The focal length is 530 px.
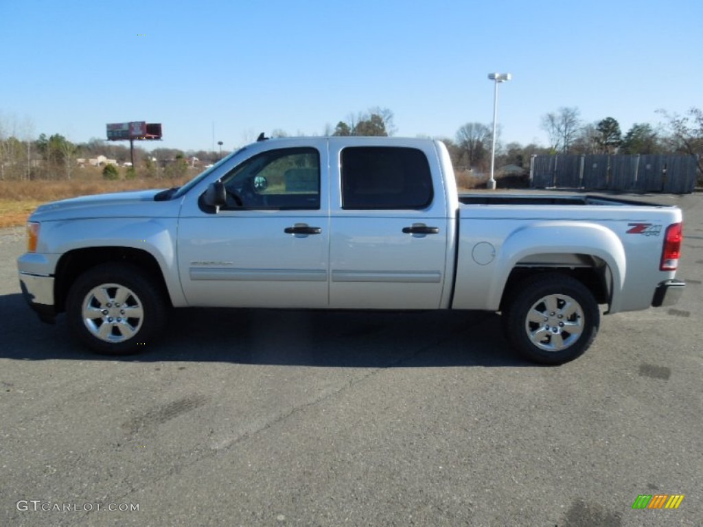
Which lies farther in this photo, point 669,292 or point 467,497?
point 669,292

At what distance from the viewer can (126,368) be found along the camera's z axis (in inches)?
177

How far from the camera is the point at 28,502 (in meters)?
2.69

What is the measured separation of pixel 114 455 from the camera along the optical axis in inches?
123

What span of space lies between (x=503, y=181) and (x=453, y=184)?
139 feet

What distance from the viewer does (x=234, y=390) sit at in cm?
404

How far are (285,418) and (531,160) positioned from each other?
43.1m

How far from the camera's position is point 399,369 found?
4516 mm

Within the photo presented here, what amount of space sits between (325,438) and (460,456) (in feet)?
2.75

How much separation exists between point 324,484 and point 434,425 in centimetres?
98

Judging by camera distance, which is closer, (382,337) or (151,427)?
(151,427)

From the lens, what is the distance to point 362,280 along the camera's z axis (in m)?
4.55

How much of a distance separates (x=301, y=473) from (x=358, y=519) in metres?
0.50

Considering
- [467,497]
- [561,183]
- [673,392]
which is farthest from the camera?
[561,183]

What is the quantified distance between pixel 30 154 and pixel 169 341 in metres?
41.0

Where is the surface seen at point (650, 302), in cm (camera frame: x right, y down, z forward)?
(262, 34, 462)

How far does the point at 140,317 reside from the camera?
15.4 feet

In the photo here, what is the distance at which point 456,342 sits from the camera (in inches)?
207

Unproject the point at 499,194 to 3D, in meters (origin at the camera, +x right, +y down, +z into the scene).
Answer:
(1.74, -0.81, 6.20)

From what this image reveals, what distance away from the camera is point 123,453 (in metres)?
3.15

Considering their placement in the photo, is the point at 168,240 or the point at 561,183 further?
the point at 561,183

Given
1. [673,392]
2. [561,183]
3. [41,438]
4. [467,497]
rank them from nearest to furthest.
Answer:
[467,497] < [41,438] < [673,392] < [561,183]

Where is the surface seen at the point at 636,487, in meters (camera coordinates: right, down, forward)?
(1.57, 1.23, 2.90)
